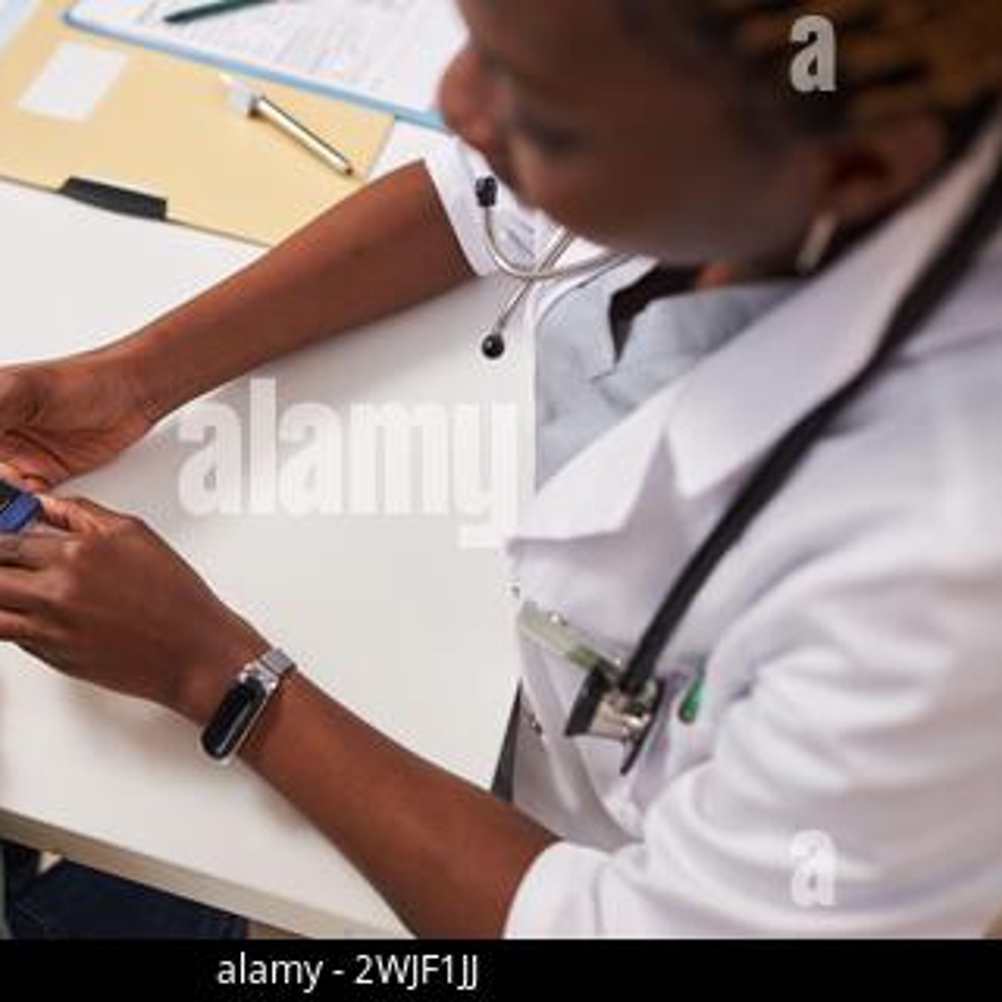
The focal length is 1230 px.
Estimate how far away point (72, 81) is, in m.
1.108
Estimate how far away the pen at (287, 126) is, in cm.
107.2
